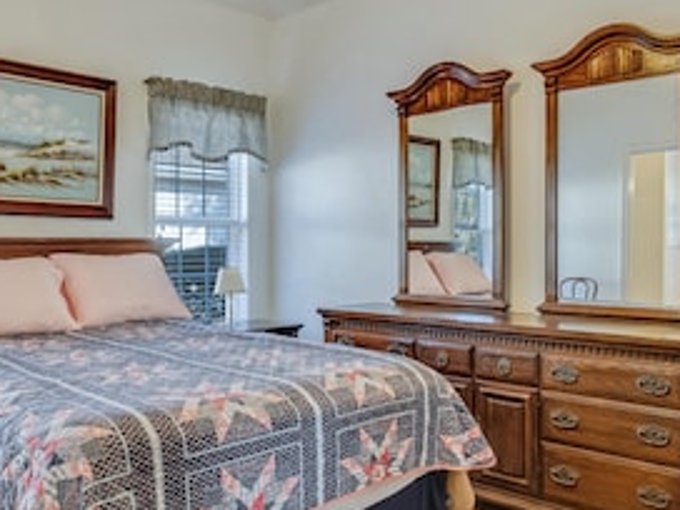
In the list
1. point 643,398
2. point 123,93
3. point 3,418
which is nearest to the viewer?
point 3,418

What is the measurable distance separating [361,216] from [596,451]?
203 centimetres

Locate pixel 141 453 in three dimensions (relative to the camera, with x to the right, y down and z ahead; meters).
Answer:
(-0.49, 0.49, 1.74)

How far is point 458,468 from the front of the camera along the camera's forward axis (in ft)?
8.57

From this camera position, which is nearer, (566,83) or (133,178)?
(566,83)

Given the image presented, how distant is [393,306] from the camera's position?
13.3 feet

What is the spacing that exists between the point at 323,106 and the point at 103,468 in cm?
339

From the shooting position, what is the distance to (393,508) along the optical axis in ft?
8.32

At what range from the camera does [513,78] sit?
3.74m

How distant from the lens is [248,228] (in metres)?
4.92

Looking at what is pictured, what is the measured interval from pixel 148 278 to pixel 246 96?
5.17ft

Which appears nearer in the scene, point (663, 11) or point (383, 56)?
point (663, 11)

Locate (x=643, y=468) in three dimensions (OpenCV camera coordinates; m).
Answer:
(1.14, 0.81, 2.83)

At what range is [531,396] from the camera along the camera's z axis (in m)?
3.11

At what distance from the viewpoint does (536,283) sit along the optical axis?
3.67 metres

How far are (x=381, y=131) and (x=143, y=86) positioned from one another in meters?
1.46

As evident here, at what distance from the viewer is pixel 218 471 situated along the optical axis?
1.88 meters

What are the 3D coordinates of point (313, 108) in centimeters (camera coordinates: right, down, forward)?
(-19, -96, 474)

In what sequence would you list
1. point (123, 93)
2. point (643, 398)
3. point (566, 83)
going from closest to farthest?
point (643, 398)
point (566, 83)
point (123, 93)

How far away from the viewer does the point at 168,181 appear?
4464 millimetres

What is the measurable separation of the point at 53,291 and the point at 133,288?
423 millimetres

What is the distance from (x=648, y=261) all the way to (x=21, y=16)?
3.34m

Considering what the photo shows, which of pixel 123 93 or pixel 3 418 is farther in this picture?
pixel 123 93
